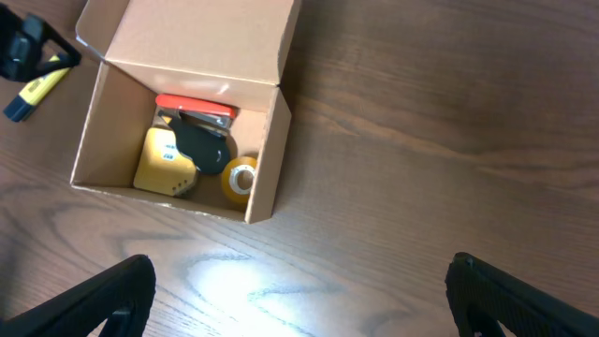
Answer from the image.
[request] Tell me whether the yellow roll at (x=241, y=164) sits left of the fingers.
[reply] Yep.
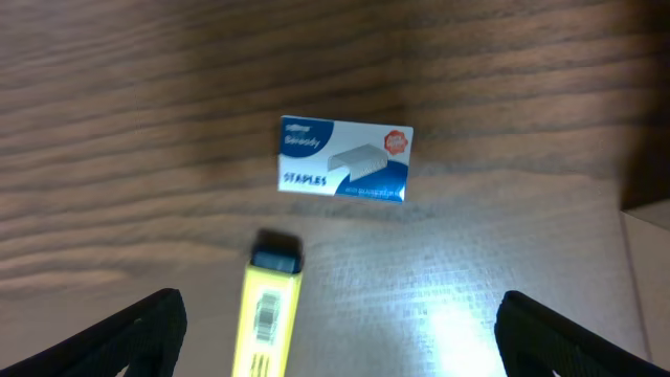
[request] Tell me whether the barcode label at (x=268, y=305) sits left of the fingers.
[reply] Yep.
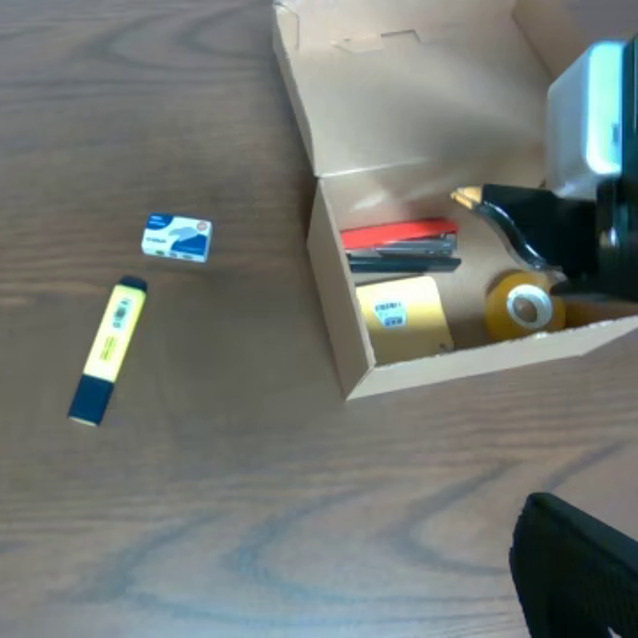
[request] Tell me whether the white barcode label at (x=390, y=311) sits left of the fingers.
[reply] Nope.
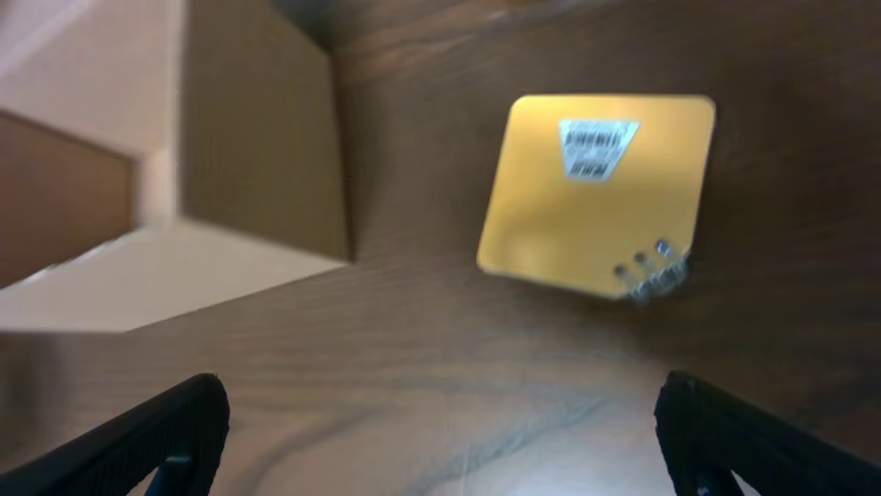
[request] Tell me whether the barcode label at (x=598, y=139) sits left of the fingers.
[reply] Nope.
